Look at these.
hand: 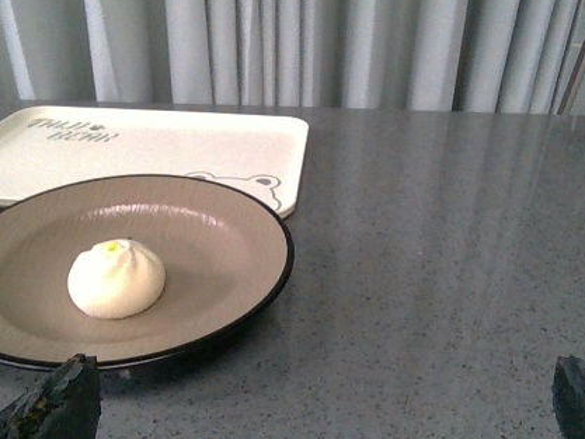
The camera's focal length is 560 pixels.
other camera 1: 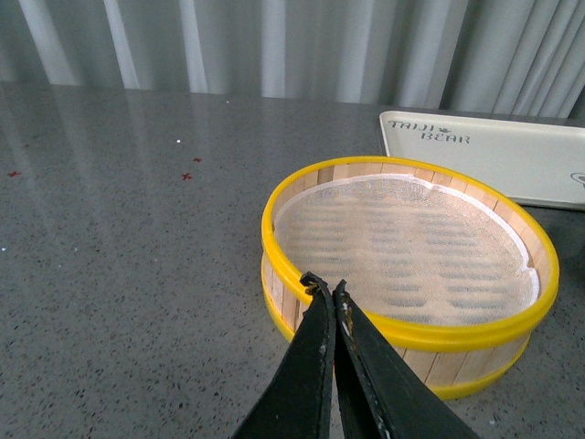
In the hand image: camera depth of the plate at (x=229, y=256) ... 38.8 centimeters.
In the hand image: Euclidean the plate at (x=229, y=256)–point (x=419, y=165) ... 30.2 centimeters.
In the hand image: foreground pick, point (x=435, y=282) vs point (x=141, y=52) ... Point (x=435, y=282).
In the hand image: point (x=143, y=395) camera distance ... 31.0 centimeters.
